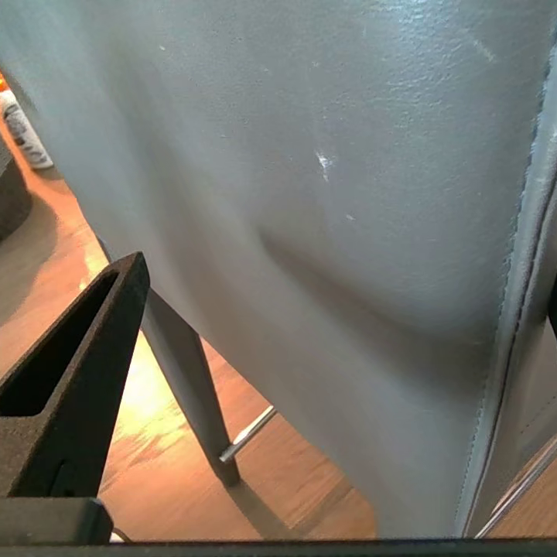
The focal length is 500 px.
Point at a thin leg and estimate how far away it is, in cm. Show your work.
Position in the image: (173, 339)
Opposite edges: (175, 396), (211, 379)
Apparent size = sqrt((211 - 175)^2 + (396 - 379)^2) = 40 px
True size: about 4.5 cm
Distance = focal length * true size / apparent size = 500 * 4.5 / 40 = 56.2 cm
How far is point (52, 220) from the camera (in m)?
1.348
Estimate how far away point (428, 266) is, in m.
0.110
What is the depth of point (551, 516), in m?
0.691
